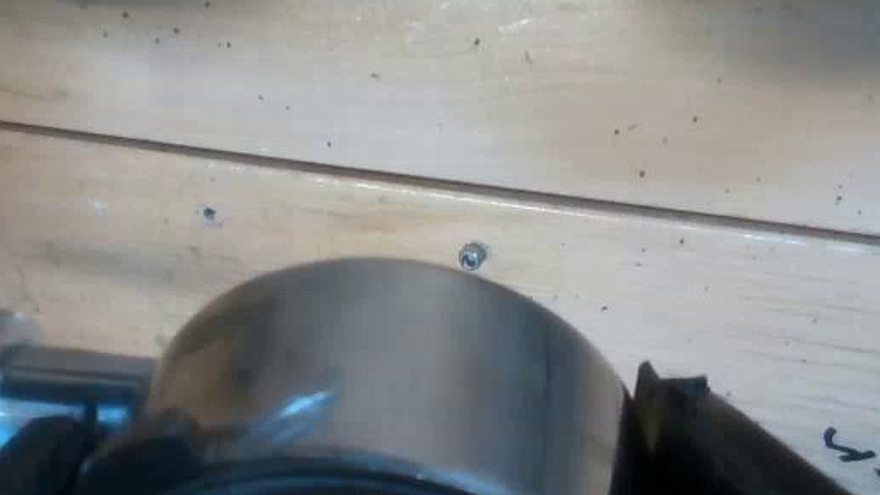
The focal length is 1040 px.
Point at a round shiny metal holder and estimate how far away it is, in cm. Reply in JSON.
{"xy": [406, 483], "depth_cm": 8.6}
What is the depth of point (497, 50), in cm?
20.3
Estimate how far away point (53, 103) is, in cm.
26.4
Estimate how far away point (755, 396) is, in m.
0.223
